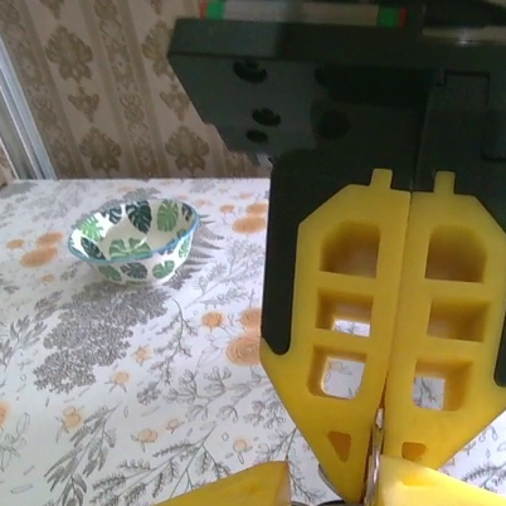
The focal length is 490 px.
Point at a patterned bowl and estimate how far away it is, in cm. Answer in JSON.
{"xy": [135, 242], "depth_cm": 52.3}
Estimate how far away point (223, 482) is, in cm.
8.1
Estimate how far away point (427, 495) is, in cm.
7.3
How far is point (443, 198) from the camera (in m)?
0.09
